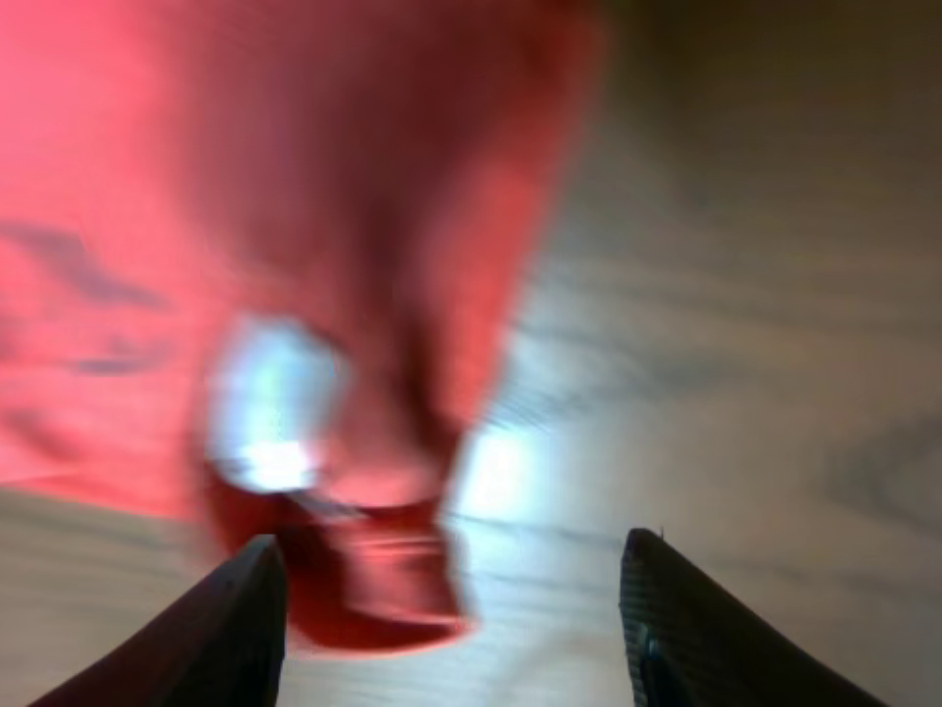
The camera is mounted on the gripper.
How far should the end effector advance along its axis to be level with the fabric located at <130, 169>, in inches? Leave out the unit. 3.5
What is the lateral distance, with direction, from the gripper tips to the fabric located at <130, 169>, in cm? 8.0 left
